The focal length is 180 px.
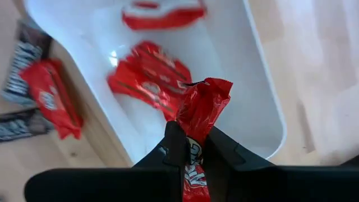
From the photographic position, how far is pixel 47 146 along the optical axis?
20.6 centimetres

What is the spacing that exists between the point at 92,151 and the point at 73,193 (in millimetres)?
202

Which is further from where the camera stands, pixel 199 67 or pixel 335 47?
pixel 335 47

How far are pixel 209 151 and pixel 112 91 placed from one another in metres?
0.14

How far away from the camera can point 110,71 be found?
0.20m

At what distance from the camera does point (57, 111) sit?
6.98 inches

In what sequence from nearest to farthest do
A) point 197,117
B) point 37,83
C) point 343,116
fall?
1. point 197,117
2. point 37,83
3. point 343,116

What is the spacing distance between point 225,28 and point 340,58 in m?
0.17

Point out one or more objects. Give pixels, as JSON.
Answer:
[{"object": "white bin", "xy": [263, 106]}]

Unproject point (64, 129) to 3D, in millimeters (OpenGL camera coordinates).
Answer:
(-115, -30, -183)

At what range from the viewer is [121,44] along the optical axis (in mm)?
193

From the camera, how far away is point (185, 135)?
86mm

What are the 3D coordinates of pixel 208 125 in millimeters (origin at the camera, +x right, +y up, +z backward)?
(14, -12, -85)

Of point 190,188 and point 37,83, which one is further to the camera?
point 37,83

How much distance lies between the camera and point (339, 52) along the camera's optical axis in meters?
0.24

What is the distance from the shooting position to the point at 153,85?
0.19m

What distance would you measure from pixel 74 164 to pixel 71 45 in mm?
146

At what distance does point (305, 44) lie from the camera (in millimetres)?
232
